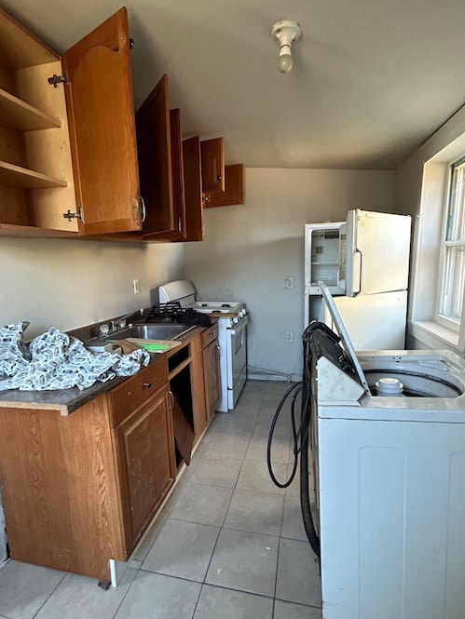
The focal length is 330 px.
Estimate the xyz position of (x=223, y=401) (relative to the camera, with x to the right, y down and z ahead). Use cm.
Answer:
(-9, 83, 296)

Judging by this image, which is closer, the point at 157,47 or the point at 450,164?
the point at 157,47

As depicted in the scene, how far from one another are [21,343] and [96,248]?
93 centimetres

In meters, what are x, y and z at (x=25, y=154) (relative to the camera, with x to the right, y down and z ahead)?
(-1.00, -0.75, 1.62)

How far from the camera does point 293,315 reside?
3.57m

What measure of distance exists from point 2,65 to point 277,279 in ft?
8.80

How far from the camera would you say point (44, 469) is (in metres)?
1.35

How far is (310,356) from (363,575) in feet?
2.60

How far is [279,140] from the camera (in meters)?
2.57

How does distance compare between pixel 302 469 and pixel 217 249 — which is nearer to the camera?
pixel 302 469

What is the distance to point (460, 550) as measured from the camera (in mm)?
1043

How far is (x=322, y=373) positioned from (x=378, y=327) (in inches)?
68.7

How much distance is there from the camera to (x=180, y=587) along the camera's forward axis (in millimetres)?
1364

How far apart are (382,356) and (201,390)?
4.31 feet

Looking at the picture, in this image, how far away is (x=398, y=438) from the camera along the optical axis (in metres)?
1.03

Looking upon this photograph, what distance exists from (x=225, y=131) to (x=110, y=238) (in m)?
1.12

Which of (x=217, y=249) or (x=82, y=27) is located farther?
(x=217, y=249)

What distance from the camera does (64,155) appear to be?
5.09 feet

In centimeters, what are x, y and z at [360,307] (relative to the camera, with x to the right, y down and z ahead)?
(92, -1, 245)

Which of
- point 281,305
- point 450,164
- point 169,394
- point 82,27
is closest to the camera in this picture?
point 82,27

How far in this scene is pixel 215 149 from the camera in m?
2.53

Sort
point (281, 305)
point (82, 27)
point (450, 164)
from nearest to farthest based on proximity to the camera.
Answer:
point (82, 27), point (450, 164), point (281, 305)

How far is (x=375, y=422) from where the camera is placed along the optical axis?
103cm
